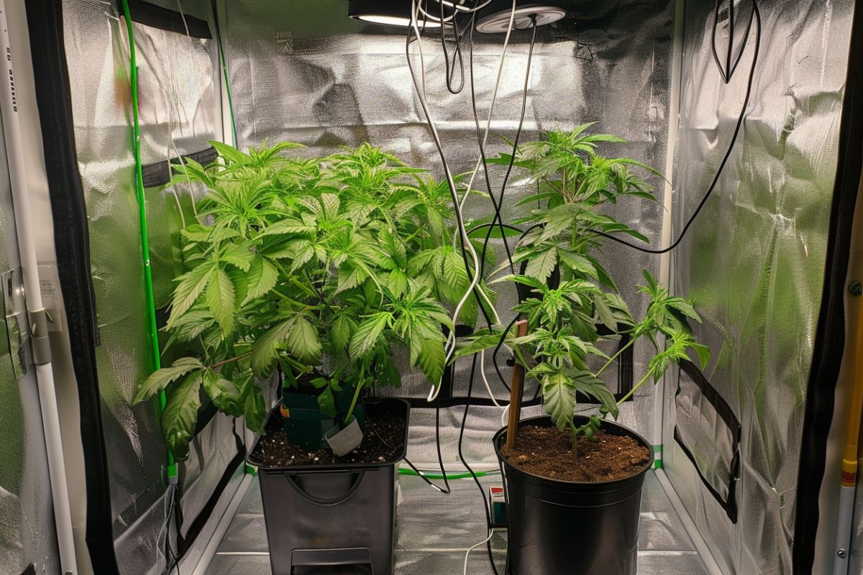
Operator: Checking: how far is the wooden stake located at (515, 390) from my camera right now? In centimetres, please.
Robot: That's 175.8 cm.
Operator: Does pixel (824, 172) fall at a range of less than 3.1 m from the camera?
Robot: Yep.
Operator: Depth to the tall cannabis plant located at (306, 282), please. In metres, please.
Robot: Roughly 1.645 m.
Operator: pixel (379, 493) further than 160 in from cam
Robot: Nope.
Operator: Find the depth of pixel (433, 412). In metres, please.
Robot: The camera is 2.196 m from pixel (433, 412).
